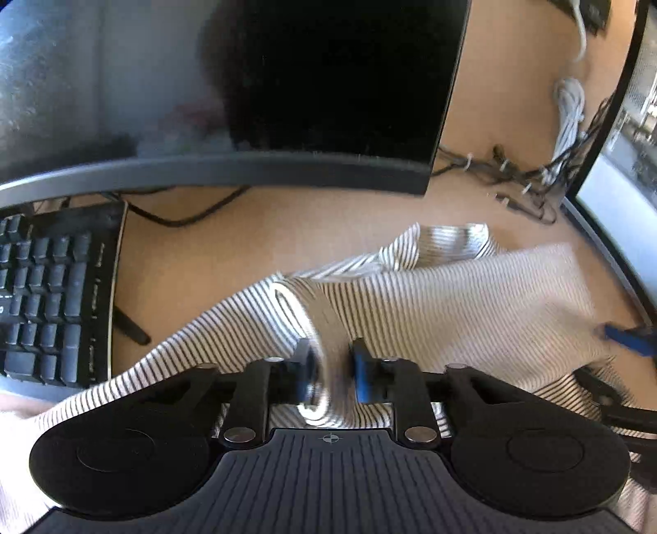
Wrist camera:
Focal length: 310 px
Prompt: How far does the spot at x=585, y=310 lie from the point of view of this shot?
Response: Approximately 20.4 centimeters.

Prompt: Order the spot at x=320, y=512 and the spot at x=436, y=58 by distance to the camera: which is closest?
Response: The spot at x=320, y=512.

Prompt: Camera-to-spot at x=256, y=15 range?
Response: Approximately 9.4 centimeters.

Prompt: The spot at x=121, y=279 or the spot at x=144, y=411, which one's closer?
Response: The spot at x=144, y=411.

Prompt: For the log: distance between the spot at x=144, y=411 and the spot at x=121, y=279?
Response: Approximately 18.5 centimeters.

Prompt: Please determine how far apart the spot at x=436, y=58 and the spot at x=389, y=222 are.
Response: Approximately 19.7 centimeters.

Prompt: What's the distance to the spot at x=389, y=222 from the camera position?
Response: Approximately 30.4 centimeters.

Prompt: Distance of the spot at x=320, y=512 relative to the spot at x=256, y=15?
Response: Approximately 16.1 centimeters.

